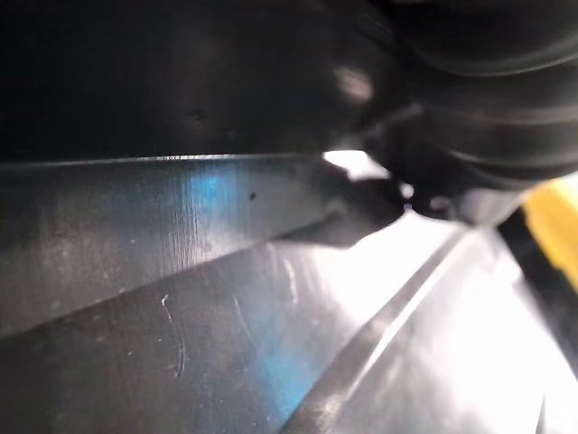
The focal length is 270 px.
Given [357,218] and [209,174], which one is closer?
[209,174]

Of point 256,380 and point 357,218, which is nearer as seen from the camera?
point 256,380

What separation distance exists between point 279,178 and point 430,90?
0.157 ft

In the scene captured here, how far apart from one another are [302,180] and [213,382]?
64 mm

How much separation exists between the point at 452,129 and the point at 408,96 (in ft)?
0.05

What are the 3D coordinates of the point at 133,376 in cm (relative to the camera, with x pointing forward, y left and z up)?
(5.7, 3.4, -3.2)

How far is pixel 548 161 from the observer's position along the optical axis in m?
0.06

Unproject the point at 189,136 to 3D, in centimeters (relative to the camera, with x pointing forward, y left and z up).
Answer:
(6.9, 2.7, 2.2)

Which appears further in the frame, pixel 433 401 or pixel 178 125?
pixel 433 401

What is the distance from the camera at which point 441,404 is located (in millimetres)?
106

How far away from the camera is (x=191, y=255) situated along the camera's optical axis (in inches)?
2.81

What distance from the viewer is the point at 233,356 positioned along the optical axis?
0.07 metres

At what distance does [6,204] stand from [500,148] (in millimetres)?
109

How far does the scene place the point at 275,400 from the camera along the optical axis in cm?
7.1

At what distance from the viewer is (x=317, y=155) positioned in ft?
0.32

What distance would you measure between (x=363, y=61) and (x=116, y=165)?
6.2 cm

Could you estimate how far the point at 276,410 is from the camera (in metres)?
0.07

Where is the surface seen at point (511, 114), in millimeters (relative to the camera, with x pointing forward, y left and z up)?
(61, -48, 25)

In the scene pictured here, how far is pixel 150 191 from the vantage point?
2.66 inches

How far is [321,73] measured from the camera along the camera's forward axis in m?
0.06

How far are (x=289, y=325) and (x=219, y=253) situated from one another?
30 mm
